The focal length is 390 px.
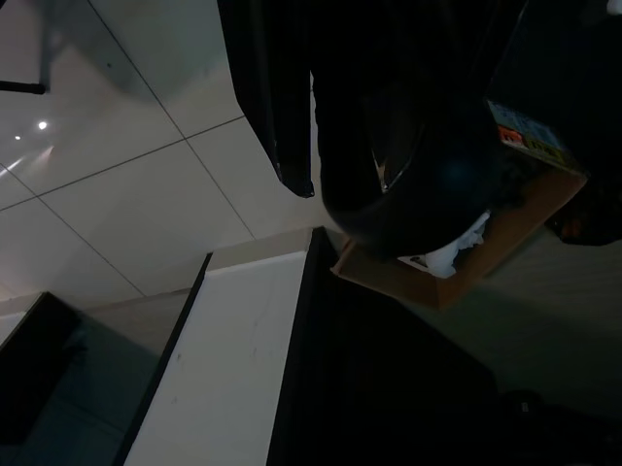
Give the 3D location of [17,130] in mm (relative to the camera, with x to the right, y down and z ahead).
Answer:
(-649, -241, 825)

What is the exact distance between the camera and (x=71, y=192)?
91.6 centimetres

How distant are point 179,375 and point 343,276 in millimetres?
388

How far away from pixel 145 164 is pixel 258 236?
0.303 meters

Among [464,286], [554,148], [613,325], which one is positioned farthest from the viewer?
[613,325]

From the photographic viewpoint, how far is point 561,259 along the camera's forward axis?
84.5cm

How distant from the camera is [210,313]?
0.849 meters

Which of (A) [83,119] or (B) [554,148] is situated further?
(A) [83,119]

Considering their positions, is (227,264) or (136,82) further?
(227,264)

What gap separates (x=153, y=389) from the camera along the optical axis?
29.95 inches

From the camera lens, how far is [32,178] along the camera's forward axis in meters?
0.905

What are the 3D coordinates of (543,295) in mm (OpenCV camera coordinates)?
(568, 137, 923)

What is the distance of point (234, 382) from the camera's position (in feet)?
2.245

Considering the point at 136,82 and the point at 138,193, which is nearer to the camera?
the point at 136,82

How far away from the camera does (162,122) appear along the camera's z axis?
768 mm

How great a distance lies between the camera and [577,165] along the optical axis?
0.577 metres

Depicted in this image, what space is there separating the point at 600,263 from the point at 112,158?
1.114 m

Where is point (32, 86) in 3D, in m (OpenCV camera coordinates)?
(-0.548, -0.300, 0.733)

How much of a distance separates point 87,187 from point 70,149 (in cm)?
10.1

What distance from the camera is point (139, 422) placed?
71.5 centimetres

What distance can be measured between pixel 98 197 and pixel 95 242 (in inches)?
6.44

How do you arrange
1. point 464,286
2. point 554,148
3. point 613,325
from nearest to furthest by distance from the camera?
1. point 554,148
2. point 464,286
3. point 613,325

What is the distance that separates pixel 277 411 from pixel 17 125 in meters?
0.818
